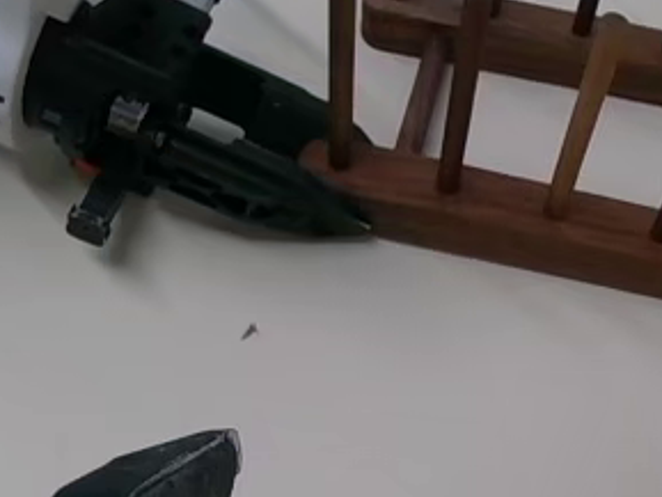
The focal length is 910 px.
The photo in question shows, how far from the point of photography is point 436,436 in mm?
271

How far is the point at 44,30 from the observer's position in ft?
0.95

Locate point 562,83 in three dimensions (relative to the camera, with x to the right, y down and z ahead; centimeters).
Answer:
(9.3, -6.6, 36.4)

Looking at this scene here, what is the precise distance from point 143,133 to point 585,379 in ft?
0.52

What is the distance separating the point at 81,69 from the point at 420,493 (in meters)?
0.16

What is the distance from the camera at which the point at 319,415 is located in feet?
0.90

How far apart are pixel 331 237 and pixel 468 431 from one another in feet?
0.28

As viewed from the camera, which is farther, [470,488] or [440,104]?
[440,104]

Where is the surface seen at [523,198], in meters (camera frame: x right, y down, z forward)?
(0.067, -0.017, 0.311)

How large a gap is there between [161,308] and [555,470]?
134 millimetres

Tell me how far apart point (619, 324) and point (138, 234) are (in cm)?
16.4

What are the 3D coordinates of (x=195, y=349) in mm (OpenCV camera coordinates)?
(-41, 32, 289)

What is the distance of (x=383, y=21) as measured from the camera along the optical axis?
364 mm

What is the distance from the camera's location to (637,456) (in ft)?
0.88

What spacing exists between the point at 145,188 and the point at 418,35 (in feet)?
0.42

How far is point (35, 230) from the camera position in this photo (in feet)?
1.04

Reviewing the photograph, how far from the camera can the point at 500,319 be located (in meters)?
0.30

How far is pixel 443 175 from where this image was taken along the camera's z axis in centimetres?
30.8

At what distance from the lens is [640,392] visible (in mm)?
281
